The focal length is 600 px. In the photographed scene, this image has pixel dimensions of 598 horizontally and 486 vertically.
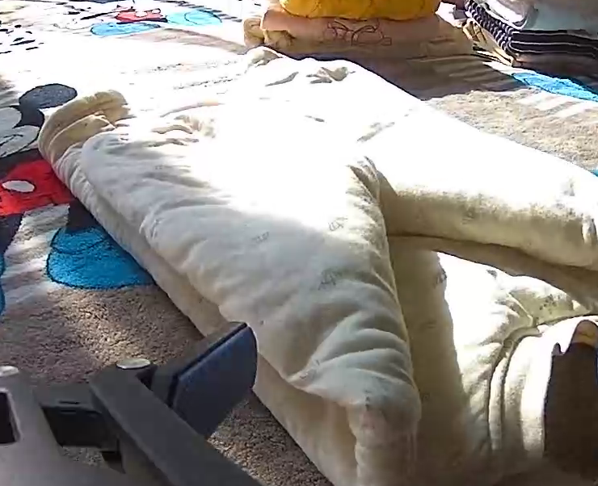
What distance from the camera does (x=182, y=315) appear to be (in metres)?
0.261

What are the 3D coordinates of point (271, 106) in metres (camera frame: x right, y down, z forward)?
(-0.017, -0.077, 0.341)

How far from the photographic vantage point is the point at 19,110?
0.463 metres

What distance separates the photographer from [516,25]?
25.25 inches

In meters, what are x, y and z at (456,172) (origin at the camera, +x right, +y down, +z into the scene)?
(0.074, -0.033, 0.276)

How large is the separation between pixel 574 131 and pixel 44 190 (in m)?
0.415

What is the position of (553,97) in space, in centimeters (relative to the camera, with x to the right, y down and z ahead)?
(25.1, -14.5, 55.0)

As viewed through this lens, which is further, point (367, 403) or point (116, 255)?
point (116, 255)

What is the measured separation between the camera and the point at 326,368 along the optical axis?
16.7 cm

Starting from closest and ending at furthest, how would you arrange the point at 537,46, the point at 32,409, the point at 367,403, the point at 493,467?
1. the point at 32,409
2. the point at 367,403
3. the point at 493,467
4. the point at 537,46

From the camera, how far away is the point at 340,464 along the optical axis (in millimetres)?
169

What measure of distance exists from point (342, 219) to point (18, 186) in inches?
9.43

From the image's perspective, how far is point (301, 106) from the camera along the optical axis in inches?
13.81

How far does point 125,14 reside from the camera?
32.51 inches

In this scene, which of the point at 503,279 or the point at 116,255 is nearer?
the point at 503,279

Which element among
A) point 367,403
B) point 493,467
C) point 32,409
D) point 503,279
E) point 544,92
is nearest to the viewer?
point 32,409

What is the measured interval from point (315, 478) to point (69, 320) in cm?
12.9

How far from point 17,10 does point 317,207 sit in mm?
887

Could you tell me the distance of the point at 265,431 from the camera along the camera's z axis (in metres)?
0.208

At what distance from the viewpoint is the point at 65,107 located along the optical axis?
1.163 ft

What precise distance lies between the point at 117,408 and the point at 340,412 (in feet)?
0.300

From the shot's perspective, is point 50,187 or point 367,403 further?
point 50,187

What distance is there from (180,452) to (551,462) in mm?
165
